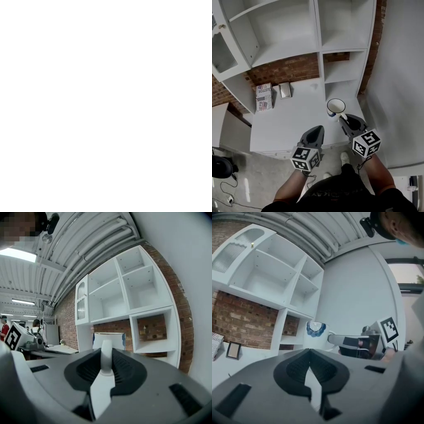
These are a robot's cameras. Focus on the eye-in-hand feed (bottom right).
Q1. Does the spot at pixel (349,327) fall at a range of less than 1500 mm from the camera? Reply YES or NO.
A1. YES.

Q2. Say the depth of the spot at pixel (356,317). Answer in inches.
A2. 27.7 in or so.

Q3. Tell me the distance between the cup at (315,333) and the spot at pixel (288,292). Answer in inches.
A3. About 16.2 in apart.

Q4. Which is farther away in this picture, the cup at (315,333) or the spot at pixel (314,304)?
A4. The spot at pixel (314,304) is the more distant one.

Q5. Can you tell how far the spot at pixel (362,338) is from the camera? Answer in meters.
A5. 0.132 m, roughly.

